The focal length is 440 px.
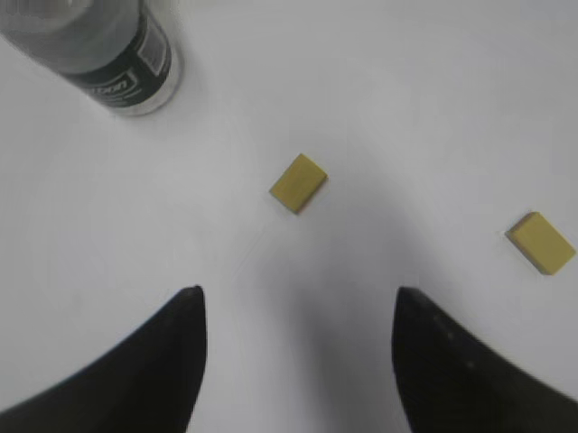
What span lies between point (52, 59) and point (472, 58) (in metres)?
0.238

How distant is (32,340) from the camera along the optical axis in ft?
0.897

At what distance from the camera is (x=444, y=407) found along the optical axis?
0.278 feet

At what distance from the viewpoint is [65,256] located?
0.277 metres

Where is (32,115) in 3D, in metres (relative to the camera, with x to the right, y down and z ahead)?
(-0.164, -0.054, 0.286)

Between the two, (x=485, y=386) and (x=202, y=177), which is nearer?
(x=485, y=386)

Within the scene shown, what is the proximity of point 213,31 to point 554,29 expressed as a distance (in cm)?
21.7

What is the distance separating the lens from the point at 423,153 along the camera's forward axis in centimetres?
27.8

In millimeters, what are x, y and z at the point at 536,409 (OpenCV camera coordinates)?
(37, 31, 66)

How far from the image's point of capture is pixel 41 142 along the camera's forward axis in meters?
0.284

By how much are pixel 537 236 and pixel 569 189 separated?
0.040m

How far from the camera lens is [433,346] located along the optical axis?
0.090 meters

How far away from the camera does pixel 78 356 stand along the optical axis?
272mm

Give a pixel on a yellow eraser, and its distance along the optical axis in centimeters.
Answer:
(298,183), 26.8 centimeters

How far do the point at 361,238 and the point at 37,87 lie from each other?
0.228 metres

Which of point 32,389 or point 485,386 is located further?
point 32,389

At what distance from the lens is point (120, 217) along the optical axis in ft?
0.914
